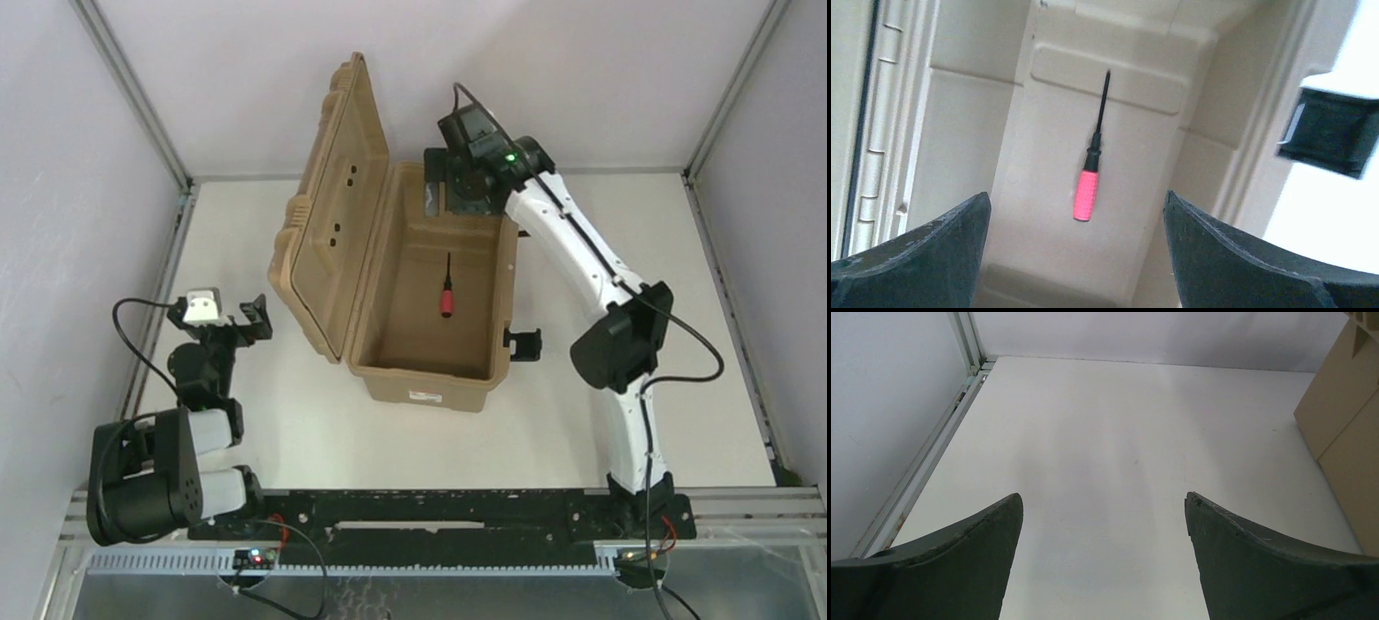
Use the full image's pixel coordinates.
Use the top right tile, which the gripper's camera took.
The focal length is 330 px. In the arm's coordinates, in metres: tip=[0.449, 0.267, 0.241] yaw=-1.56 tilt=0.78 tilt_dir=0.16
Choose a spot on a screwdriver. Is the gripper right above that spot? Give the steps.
Screwdriver: at (1088, 171)
Spot straight below the gripper: (1108, 154)
Offset right in the image: about -0.021 m
Offset up in the image: about -0.018 m
Image right, in the arm's axes = (cos(yaw), sin(yaw)) = (cos(-1.56), sin(-1.56)) = (0.011, -1.000)
Image up, in the arm's axes = (-sin(yaw), cos(yaw)) = (1.000, 0.011)
Move = offset right * image right + offset up * image up = -0.021 * (0.011, -1.000) + (-0.018) * (1.000, 0.011) = (-0.018, 0.021) m
Target = tip + move = (0.449, 0.267) + (-0.018, 0.021) = (0.431, 0.288) m
Length of the move = sqrt((-0.018)^2 + 0.021^2) = 0.028 m
Lined up (within 0.02 m)? 0.028 >= 0.02, so no
